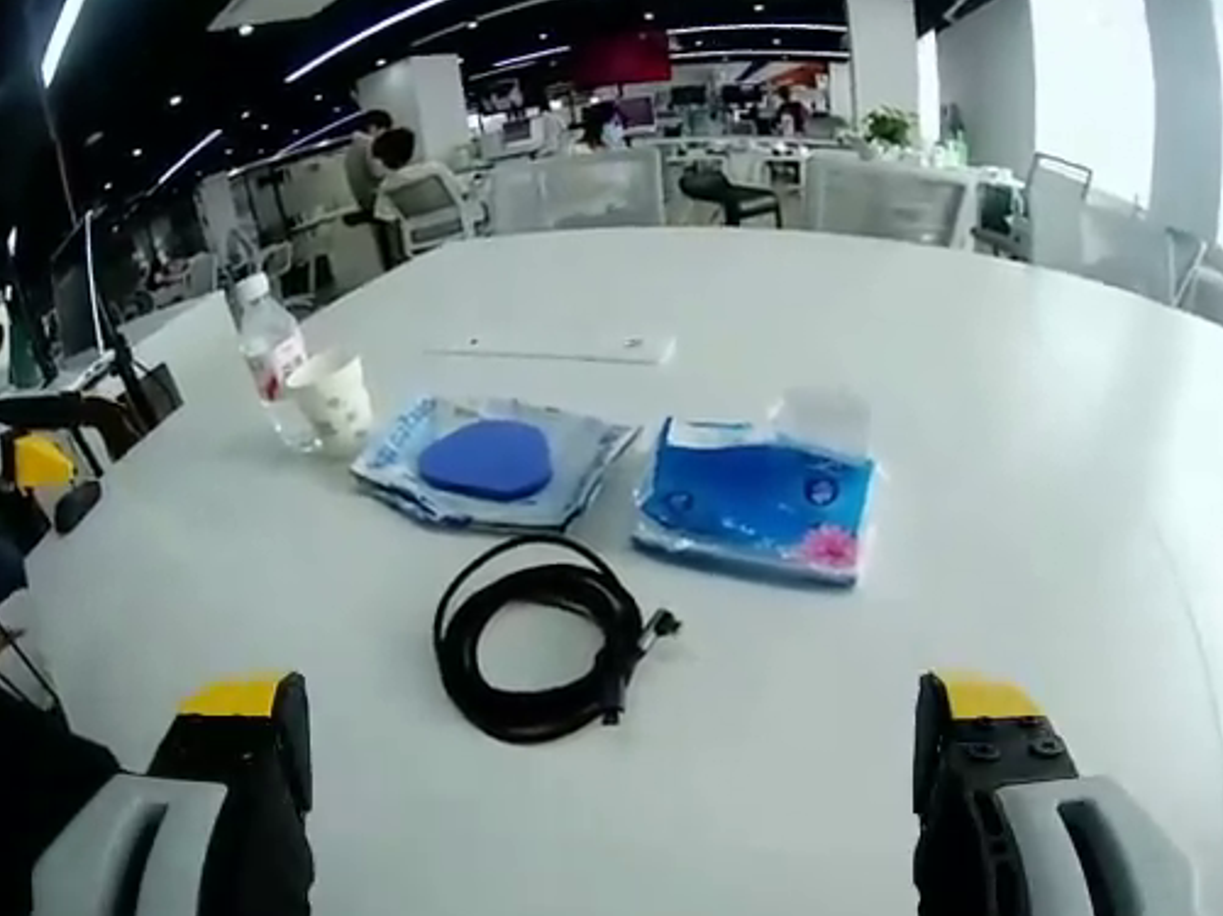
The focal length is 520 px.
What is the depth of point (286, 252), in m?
3.293
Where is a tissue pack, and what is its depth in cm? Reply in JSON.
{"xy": [757, 497], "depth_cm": 29.3}
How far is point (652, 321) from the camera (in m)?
0.592
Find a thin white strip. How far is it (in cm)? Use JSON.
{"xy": [552, 348], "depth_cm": 56.3}
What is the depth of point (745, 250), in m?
0.824
